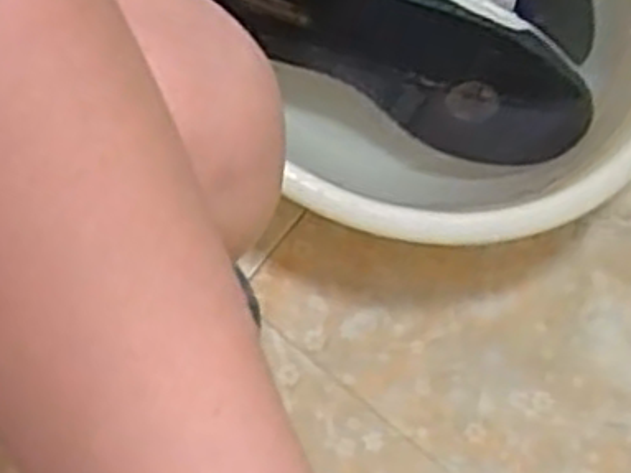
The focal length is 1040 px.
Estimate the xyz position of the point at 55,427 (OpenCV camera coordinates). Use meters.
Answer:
(-0.053, 0.039, 0.208)

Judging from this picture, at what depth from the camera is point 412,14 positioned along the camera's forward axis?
633 mm

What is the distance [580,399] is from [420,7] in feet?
0.956

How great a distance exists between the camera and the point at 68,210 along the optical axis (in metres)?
0.204

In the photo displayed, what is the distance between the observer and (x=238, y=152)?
0.950 ft

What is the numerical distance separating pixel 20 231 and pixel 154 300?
30 millimetres

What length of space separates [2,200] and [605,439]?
0.606 metres

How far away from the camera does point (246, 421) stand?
0.717ft

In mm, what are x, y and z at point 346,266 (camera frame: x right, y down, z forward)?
(19, 20, 724)

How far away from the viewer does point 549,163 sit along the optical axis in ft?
2.247

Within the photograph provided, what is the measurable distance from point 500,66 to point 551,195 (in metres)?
0.085

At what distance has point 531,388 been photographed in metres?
0.737

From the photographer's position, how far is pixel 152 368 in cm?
20.8

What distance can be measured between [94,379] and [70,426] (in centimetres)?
1.1

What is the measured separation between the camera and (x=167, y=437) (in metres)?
0.207

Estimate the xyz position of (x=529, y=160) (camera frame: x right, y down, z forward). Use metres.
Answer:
(0.135, -0.049, 0.692)

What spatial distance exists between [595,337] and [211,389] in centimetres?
57.8

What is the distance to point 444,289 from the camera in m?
0.744
